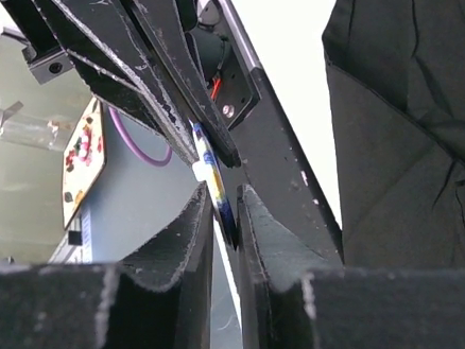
Input: Q: lateral offset of the brooch at pixel (x=210, y=170) from the end effector's fingertips. Report lengths in inches.
Output: 0.2 inches left
